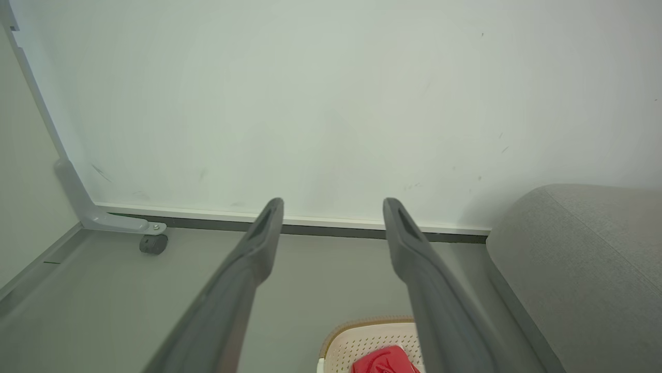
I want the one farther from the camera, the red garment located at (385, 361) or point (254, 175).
point (254, 175)

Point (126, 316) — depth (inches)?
about 19.8 inches

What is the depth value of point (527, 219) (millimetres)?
about 556 millimetres

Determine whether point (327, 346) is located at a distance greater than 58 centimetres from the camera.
no

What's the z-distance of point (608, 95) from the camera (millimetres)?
about 574 millimetres

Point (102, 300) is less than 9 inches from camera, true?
no

